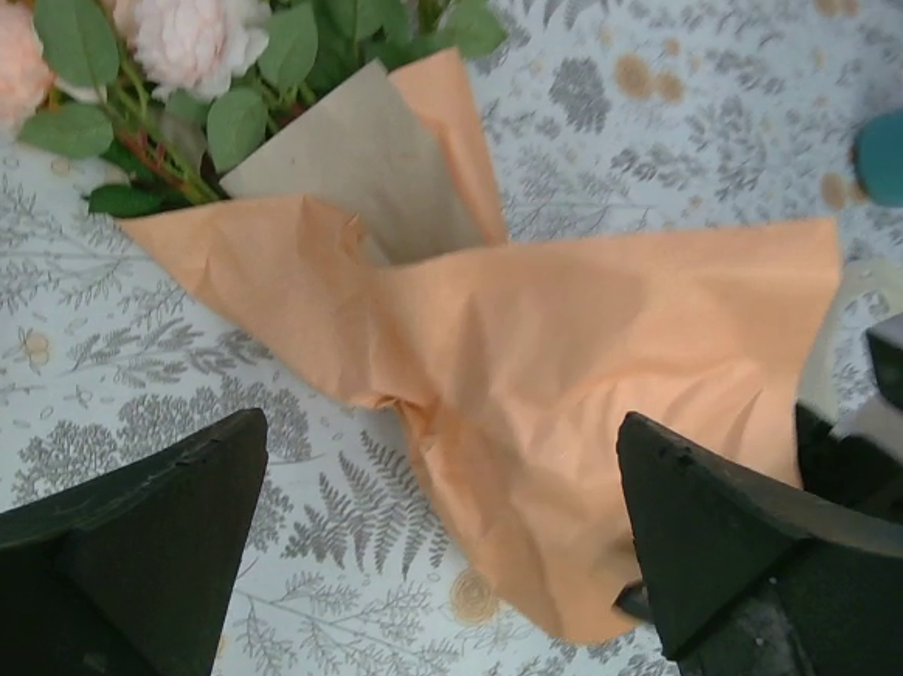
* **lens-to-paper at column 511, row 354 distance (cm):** 24.2
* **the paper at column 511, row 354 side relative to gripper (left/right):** right
